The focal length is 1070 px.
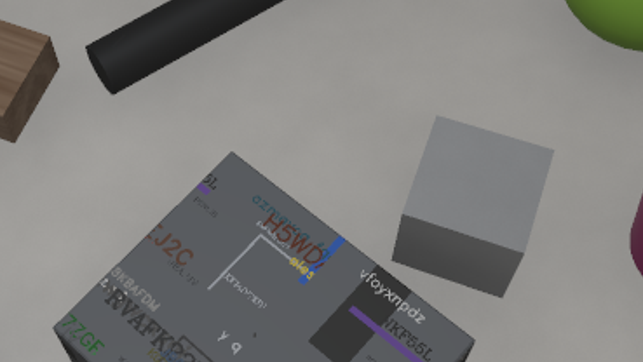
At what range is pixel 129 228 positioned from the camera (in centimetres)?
43.9

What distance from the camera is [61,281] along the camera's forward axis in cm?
42.7

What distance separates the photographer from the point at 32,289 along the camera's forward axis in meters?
0.425

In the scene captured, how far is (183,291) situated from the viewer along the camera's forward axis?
0.384 metres

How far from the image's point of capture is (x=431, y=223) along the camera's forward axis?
1.301ft

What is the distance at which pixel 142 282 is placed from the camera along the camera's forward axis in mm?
385

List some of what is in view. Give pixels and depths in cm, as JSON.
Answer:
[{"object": "cube", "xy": [471, 206], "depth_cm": 40.0}]
